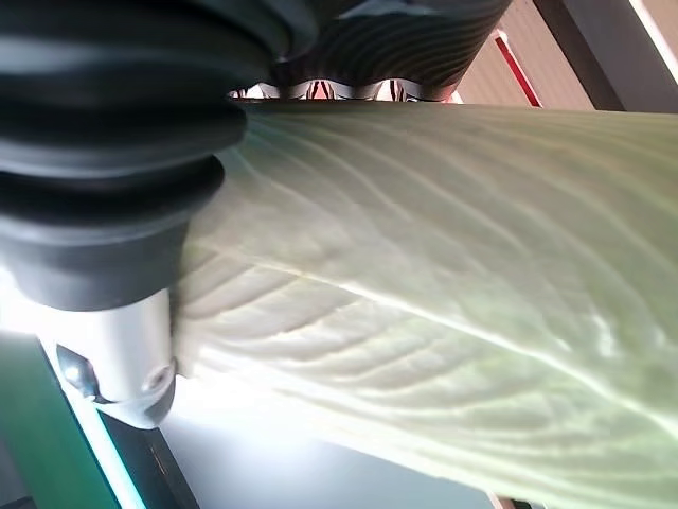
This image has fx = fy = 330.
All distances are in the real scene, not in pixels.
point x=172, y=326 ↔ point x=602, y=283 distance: 8 centimetres
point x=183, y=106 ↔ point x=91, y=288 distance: 3 centimetres
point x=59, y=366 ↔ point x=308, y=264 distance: 5 centimetres
